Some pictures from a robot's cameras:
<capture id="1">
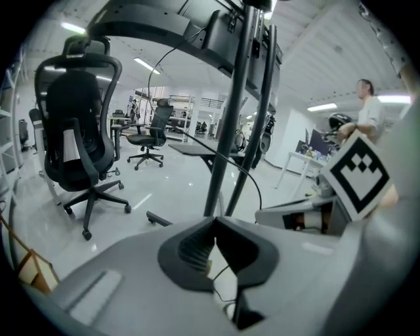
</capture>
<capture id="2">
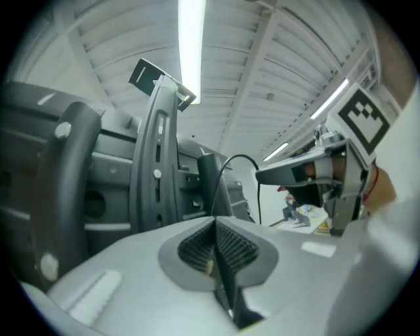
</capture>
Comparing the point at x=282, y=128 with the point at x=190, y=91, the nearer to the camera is the point at x=190, y=91.
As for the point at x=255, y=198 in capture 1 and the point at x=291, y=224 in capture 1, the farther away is the point at x=255, y=198 in capture 1.
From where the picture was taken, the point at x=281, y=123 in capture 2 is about 2.285 m away.
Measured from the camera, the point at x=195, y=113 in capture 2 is 1.610 m away.
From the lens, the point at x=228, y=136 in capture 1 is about 0.318 m away.
